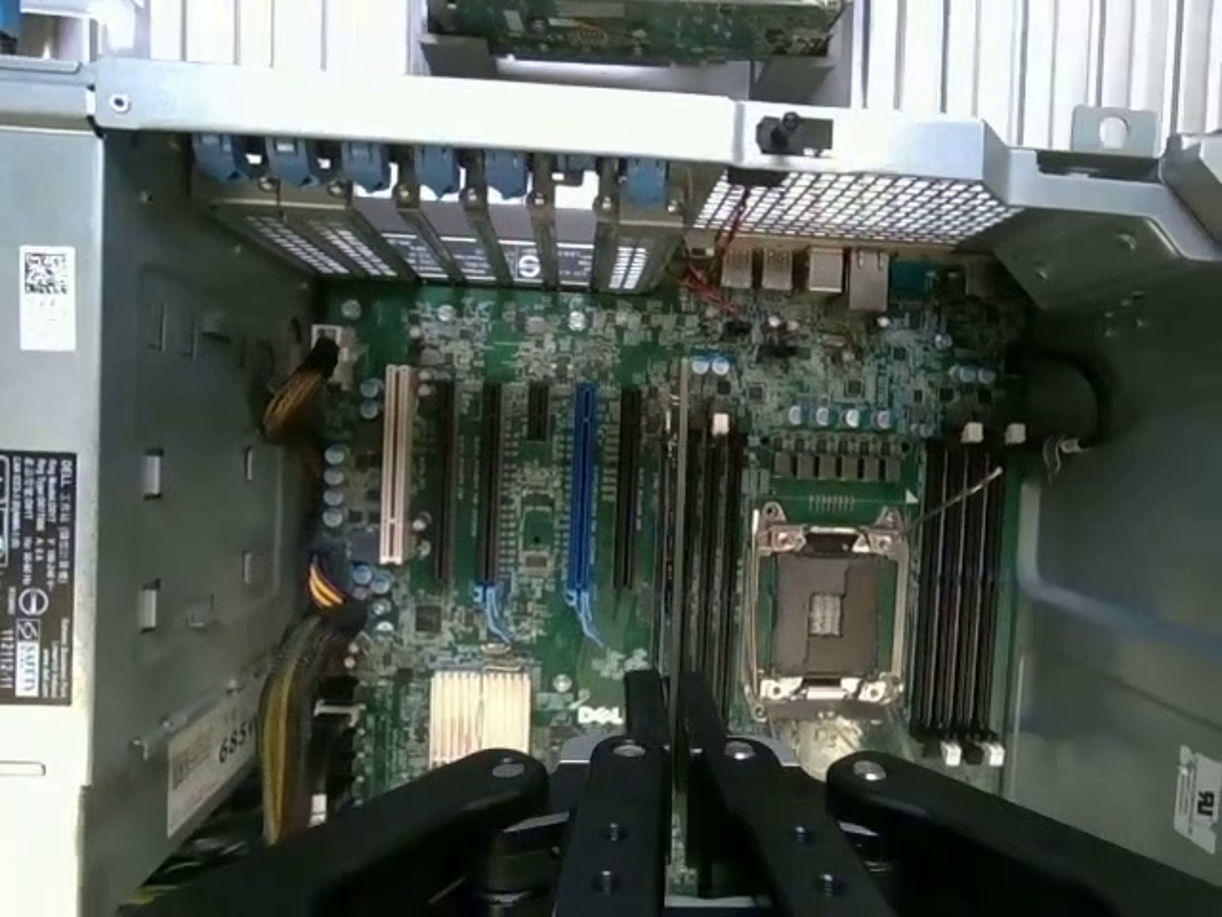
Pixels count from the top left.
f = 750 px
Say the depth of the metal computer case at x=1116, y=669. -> 28.9 cm
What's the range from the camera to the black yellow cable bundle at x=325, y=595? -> 30.0 cm
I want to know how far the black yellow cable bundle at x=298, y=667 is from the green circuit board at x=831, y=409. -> 24.6 cm
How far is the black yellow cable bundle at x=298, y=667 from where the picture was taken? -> 25.6 cm
